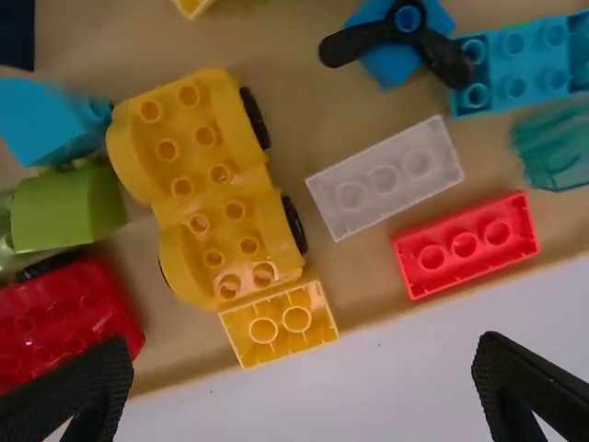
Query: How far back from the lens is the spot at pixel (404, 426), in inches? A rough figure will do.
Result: 8 in
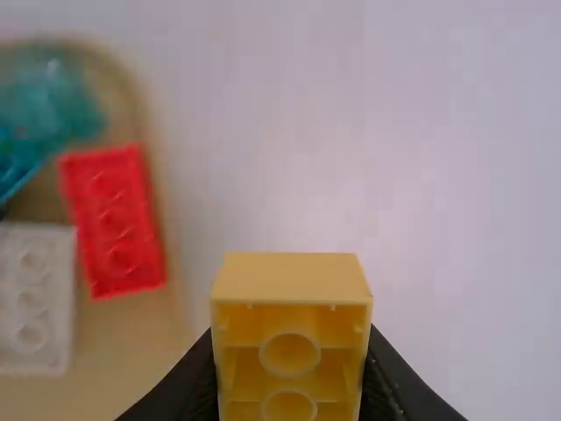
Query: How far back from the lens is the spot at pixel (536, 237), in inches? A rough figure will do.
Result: 8 in
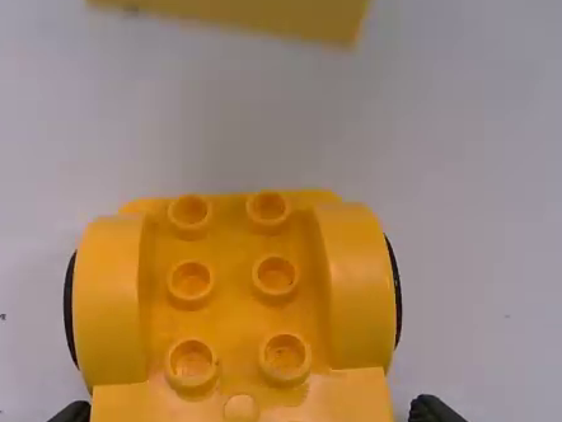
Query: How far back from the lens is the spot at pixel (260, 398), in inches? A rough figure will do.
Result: 3 in
